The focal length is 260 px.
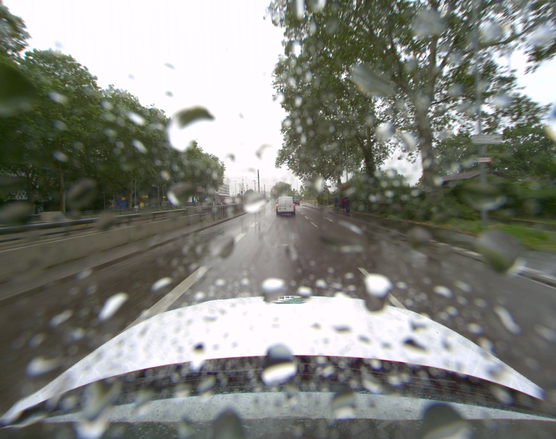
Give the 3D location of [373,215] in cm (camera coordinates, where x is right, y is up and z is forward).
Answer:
(705, 36, 1907)

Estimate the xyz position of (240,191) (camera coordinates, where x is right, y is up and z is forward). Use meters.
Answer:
(-6.44, 4.87, 44.26)

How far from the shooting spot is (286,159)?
160 ft

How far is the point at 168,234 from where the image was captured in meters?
9.62

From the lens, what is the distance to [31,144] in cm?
2462

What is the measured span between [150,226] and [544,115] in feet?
75.1

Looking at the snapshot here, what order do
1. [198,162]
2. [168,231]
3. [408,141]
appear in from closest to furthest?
[168,231] < [408,141] < [198,162]

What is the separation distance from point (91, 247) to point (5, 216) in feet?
6.37

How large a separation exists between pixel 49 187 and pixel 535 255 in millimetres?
63269

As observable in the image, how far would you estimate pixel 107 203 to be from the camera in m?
57.4

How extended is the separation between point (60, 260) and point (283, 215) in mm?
17753

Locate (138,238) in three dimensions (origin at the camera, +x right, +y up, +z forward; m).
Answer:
(-4.29, -0.56, 8.11)

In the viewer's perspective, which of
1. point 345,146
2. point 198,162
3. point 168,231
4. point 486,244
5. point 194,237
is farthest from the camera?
point 198,162

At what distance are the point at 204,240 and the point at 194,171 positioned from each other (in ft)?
195

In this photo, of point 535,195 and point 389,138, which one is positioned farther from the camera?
point 389,138

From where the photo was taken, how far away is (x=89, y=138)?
29.6m

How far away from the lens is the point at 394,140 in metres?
26.2

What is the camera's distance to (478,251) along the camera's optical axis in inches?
246

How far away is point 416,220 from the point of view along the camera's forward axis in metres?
13.6

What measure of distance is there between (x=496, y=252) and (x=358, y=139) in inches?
763

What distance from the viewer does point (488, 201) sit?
16348mm

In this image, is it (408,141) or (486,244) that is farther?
(408,141)

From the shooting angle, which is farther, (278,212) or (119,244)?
(278,212)
